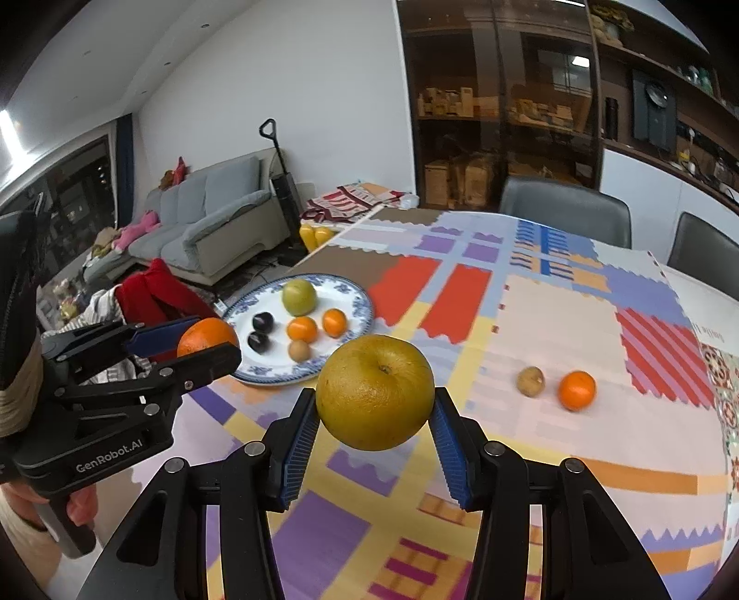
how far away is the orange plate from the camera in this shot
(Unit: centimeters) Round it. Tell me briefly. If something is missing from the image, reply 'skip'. skip
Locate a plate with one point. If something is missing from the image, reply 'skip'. x=356, y=300
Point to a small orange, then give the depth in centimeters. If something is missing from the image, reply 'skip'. x=576, y=390, 21 cm
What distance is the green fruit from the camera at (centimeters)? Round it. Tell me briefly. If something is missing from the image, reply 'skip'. The green fruit appears at a camera distance of 36 cm.
